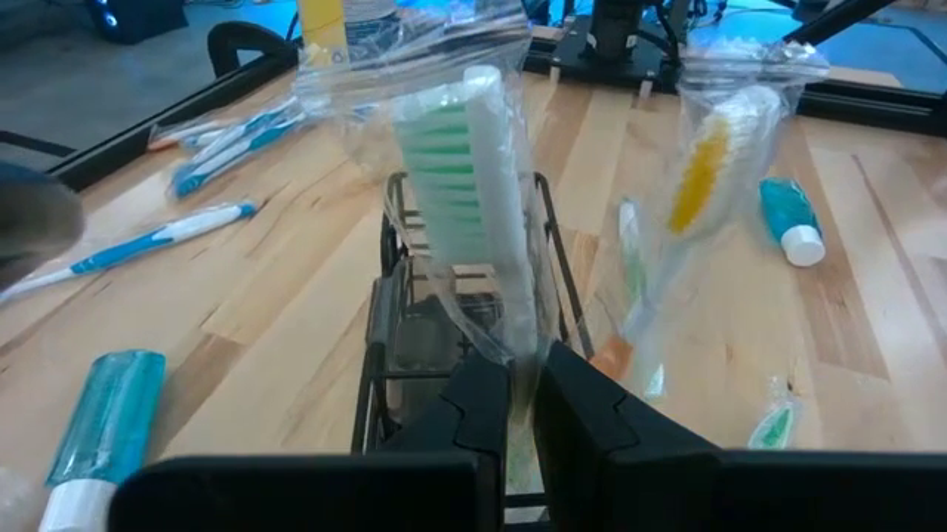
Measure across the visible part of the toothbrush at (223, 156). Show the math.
Actual size ≈ 11.6 cm
Endpoints: (174, 186), (285, 119)
Apparent size = √((285 − 174)² + (186 − 119)²) = 130 px
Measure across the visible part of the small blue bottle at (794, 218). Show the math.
Actual size ≈ 3.4 cm
Endpoints: (770, 231), (812, 210)
Apparent size = √((812 − 770)² + (231 − 210)²) = 47 px
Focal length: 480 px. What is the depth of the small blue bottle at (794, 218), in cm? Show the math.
Distance = focal length × actual size ÷ apparent size = 480 × 3.4 ÷ 47 = 34.7 cm
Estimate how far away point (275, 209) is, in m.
0.370
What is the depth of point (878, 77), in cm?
60.3
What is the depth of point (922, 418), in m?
0.255
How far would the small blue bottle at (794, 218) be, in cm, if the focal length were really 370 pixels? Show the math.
Distance = focal length × actual size ÷ apparent size = 370 × 3.4 ÷ 47 = 26.8 cm
